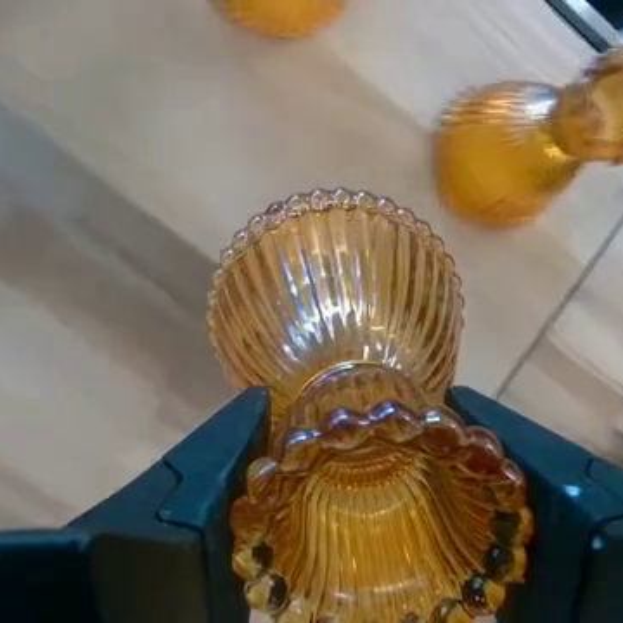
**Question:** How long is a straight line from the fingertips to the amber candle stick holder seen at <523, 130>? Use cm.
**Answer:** 16.8

